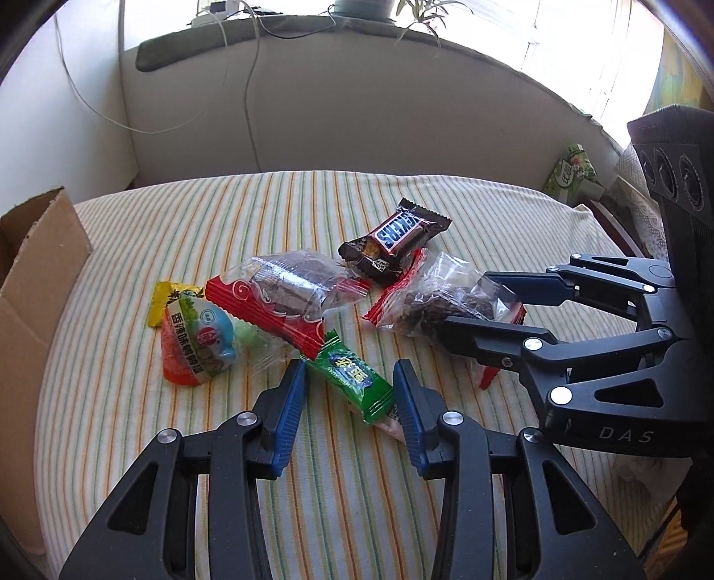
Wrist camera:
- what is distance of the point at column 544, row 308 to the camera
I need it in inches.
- Approximately 6.6 in.
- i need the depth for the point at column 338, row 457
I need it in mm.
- Approximately 102 mm.
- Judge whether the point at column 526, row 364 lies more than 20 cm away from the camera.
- No.
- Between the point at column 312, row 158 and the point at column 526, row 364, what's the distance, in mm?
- Approximately 577 mm.
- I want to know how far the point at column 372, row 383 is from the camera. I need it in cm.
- Approximately 10.6 cm.
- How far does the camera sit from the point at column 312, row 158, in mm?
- Approximately 536 mm.
